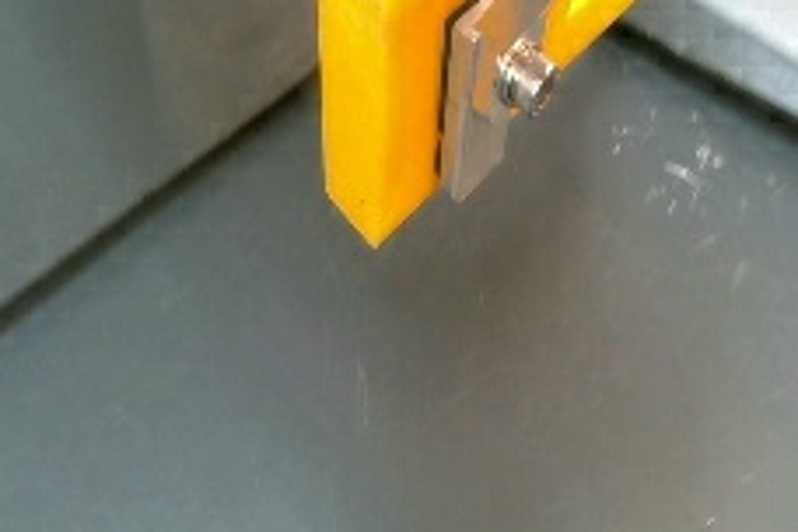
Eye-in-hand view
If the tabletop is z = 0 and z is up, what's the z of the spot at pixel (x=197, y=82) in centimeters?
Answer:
2.2 cm
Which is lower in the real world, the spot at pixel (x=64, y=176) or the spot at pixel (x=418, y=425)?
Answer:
The spot at pixel (x=418, y=425)
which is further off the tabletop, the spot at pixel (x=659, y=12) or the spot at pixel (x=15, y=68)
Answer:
The spot at pixel (x=15, y=68)
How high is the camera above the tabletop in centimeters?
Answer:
14.8 cm
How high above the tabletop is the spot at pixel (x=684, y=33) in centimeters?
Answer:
1.5 cm
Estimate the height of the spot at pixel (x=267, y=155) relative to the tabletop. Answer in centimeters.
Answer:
0.0 cm
